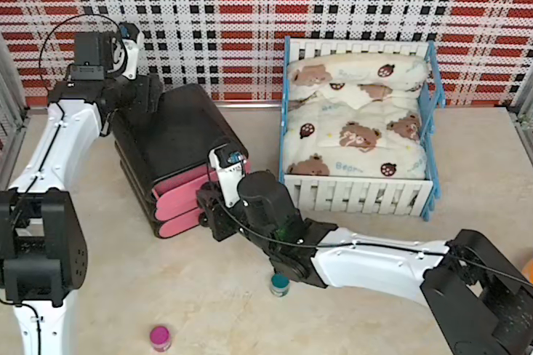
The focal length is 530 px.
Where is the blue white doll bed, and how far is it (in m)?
(361, 119), 1.085 m
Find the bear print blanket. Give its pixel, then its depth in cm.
(350, 113), 110.3 cm
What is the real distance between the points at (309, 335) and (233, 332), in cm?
12.8
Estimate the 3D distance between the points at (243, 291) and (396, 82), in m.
0.505
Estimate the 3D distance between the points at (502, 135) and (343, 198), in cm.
44.2
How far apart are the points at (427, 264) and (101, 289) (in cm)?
62.4
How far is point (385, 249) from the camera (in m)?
0.610
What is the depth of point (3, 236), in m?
0.591
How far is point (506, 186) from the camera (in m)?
1.093
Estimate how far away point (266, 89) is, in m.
1.267
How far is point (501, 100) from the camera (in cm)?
126.0
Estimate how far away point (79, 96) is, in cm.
73.8
